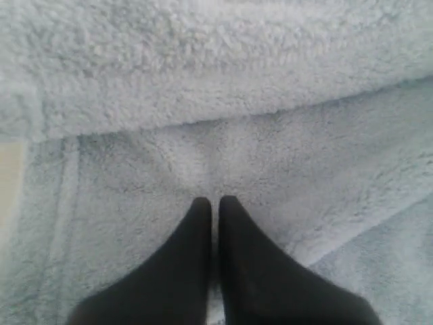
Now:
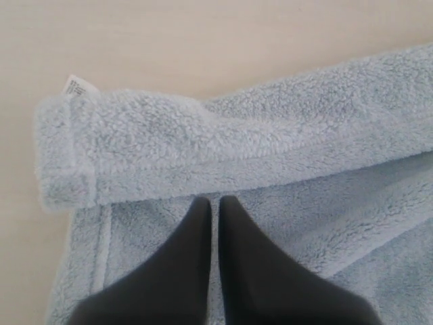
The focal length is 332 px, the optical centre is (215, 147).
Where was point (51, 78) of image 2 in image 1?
out of view
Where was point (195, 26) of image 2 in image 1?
out of view
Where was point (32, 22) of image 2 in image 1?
out of view
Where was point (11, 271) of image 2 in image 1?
out of view
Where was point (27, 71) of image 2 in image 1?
out of view
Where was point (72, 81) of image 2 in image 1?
out of view
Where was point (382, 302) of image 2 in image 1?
[426, 247]
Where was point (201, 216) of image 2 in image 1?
on the gripper
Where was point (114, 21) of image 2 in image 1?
out of view
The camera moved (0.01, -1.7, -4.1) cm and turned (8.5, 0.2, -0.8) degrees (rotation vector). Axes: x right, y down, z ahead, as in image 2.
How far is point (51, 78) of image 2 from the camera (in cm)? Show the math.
Same point in image 1: out of view, so can't triangulate
Estimated depth ≈ 19.1 cm
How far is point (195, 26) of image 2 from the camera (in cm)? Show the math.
Same point in image 1: out of view, so can't triangulate
Estimated depth ≈ 19.1 cm
